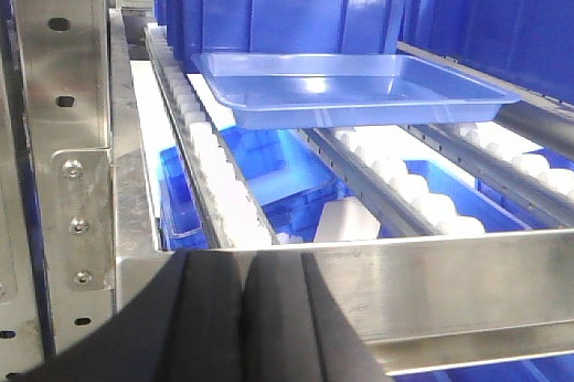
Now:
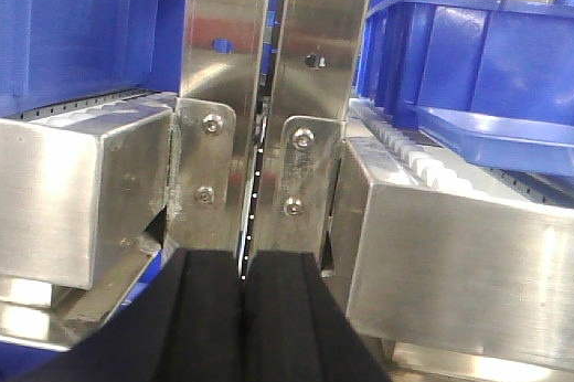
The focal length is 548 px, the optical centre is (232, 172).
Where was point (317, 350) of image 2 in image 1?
on the gripper
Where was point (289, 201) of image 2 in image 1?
[73, 222]
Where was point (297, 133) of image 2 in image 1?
[65, 165]
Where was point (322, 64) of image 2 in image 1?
[75, 103]
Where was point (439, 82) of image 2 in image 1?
[219, 25]
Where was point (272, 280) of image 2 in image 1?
on the gripper
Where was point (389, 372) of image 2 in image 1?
out of view
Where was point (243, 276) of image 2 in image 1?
on the gripper
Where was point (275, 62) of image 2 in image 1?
[31, 106]
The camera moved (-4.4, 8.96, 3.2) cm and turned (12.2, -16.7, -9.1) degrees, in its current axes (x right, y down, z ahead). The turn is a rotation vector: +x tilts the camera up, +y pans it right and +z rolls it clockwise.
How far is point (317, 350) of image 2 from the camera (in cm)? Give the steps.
Match in image 1: it moves with the camera, so can't triangulate
Estimated depth ≈ 8.0 cm
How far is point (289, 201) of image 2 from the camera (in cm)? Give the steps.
Match in image 1: (73, 222)
Lens distortion: small
With the camera's turn undone = (73, 222) rotated by (-12.2, 16.7, 9.1) degrees = (219, 326)
Parallax in y = 326 − 201 = 125 px
Pixels from centre = 326 − 172 = 154 px
Depth = (focal length × move down − pixels from centre × move ahead) ÷ parallax = (548 × 8.96 − 154 × 3.2) ÷ 125 = (4910.08 − 492.8) ÷ 125 = 4417.28 ÷ 125 = 35.3 cm
